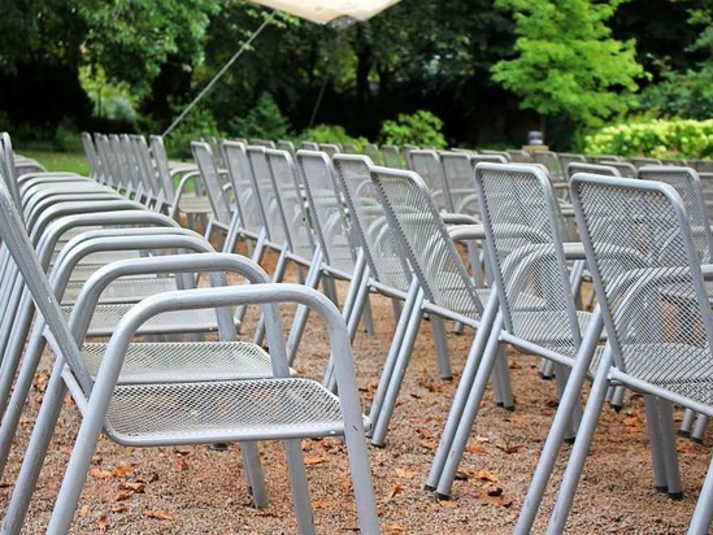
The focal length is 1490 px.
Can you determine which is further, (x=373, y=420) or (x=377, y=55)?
(x=377, y=55)

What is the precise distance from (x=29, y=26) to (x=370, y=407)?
637 inches

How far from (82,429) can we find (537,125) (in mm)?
32923

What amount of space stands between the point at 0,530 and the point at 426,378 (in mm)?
2843

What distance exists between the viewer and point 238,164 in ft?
24.4

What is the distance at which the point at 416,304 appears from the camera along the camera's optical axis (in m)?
4.77

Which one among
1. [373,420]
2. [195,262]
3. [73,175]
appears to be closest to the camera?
[195,262]

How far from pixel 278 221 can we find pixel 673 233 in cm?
395

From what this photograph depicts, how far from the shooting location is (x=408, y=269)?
4800 millimetres

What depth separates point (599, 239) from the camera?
3.28m

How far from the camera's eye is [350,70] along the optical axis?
117 feet

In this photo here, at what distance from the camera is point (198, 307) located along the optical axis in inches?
105

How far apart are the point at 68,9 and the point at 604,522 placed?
20.4 metres

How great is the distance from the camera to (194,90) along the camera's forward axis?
113 ft

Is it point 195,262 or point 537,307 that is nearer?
point 195,262

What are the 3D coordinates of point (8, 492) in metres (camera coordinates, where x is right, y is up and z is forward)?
(-0.95, -0.62, 4.07)

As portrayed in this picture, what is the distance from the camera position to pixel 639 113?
30574 millimetres

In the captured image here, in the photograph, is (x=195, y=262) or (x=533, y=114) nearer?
(x=195, y=262)

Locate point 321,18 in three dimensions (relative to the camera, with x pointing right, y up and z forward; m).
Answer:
(-0.28, 1.96, 11.74)

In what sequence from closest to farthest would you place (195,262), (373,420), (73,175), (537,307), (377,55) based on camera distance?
(195,262) → (537,307) → (373,420) → (73,175) → (377,55)

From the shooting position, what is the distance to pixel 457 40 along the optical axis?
3302cm

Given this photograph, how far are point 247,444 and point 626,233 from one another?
1294mm

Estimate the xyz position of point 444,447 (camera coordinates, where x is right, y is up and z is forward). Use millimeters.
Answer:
(255, -519, 4302)
